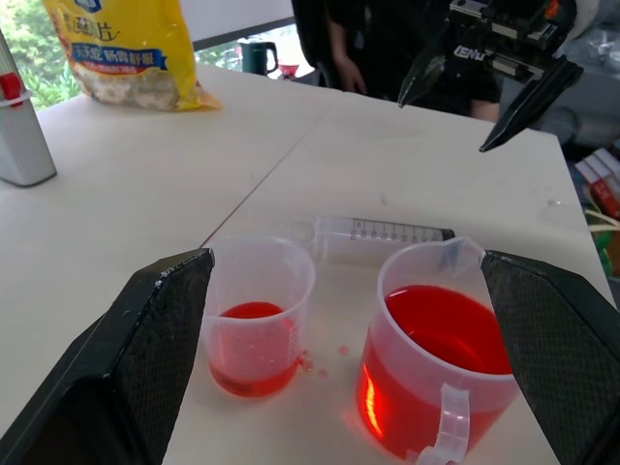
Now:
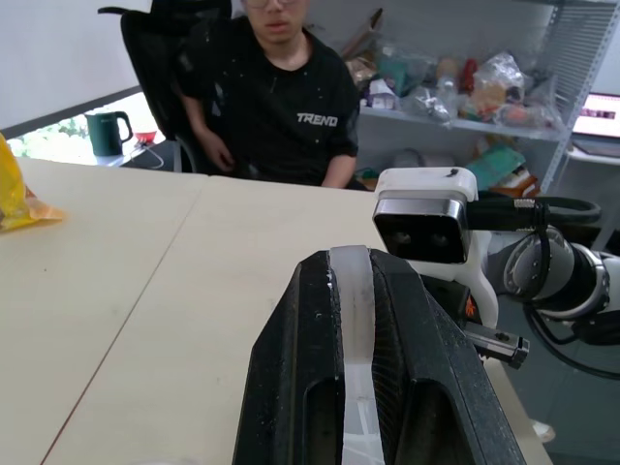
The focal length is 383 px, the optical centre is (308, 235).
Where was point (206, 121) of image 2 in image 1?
[347, 49]
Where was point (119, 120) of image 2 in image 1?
[268, 51]
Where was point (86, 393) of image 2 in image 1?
[226, 222]
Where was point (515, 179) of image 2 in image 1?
out of view
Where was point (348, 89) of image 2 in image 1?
hidden
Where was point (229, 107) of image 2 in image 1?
[372, 35]
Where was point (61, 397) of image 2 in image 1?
[209, 221]
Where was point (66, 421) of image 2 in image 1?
[211, 236]
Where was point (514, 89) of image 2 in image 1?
out of view
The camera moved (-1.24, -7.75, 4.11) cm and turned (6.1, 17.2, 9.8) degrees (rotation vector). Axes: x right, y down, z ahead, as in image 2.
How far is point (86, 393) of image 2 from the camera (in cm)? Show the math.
In image 1: (226, 222)
Lens distortion: small
Without the rotation = (226, 222) rotated by (-6.1, -17.2, -9.8) degrees = (96, 291)
Parallax in y = 291 - 393 = -102 px
Pixels from centre = 291 - 235 = 56 px
Depth = (focal length * move down - pixels from centre * move ahead) / parallax = (383 * (-7.75) - 56 * 4.11) / (-102) = (-2968.25 - 230.16) / (-102) = -3198.41 / (-102) = 31.4 cm
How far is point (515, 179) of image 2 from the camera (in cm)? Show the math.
In image 1: out of view, so can't triangulate
Depth by eye ≈ 151.3 cm
